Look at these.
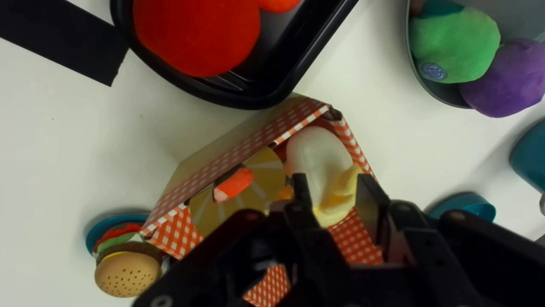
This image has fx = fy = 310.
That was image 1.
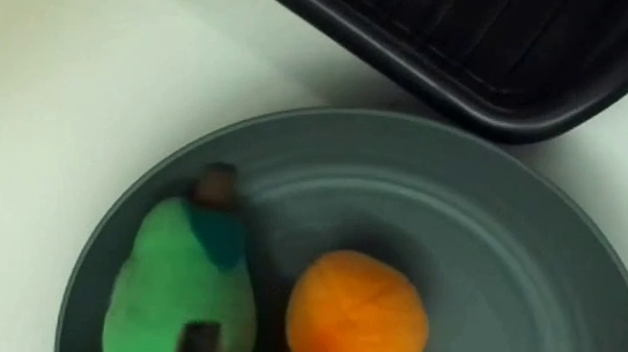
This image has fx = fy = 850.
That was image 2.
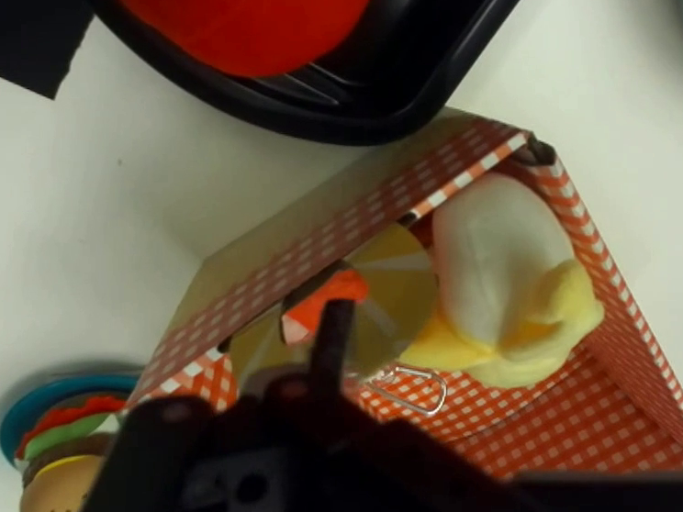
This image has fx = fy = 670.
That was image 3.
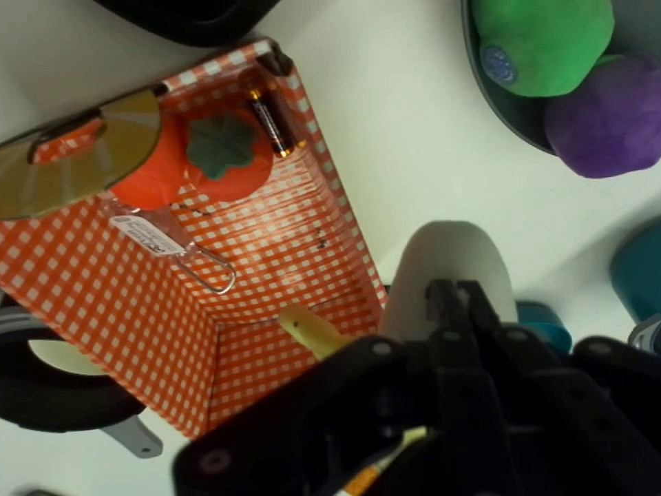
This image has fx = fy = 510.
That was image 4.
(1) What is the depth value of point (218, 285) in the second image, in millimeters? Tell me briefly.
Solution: Looks like 323 millimeters.
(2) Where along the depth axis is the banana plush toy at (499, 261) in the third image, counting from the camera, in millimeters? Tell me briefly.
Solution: 212 millimeters, roughly.
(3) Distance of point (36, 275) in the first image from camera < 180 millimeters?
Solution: no
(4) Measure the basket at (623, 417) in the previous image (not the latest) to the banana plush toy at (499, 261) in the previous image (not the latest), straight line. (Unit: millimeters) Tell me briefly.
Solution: roughly 230 millimeters
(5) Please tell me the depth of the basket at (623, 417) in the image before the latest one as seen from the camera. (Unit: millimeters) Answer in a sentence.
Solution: The camera is 387 millimeters from the basket at (623, 417) in the image before the latest one.
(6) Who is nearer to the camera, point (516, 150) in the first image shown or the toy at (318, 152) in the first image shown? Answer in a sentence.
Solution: That would be the toy at (318, 152) in the first image shown.
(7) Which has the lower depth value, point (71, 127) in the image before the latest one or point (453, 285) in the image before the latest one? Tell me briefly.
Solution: point (453, 285) in the image before the latest one
